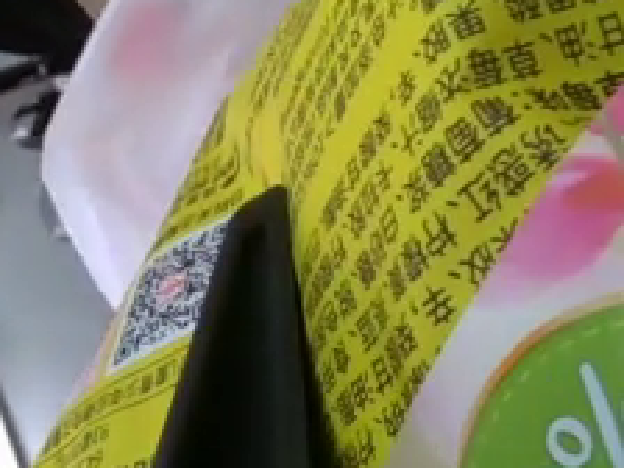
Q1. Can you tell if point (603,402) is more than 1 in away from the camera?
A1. Yes

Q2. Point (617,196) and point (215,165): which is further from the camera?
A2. point (215,165)

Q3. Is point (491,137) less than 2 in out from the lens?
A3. No

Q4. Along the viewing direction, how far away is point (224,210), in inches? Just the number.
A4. 5.0

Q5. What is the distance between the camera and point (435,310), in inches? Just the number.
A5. 3.3

